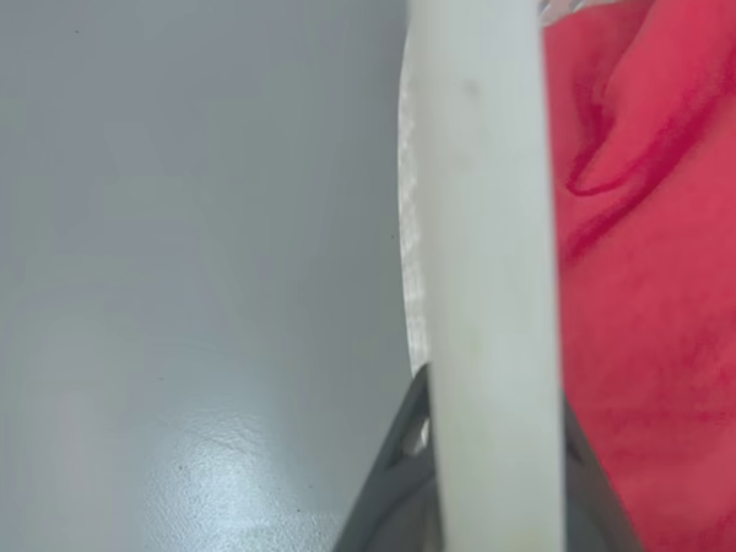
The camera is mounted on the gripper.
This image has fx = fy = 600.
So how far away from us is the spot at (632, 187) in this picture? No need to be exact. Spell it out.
Fifteen centimetres
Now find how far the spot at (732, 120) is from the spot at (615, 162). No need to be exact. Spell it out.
Three centimetres
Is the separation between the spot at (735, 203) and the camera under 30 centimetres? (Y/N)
Y
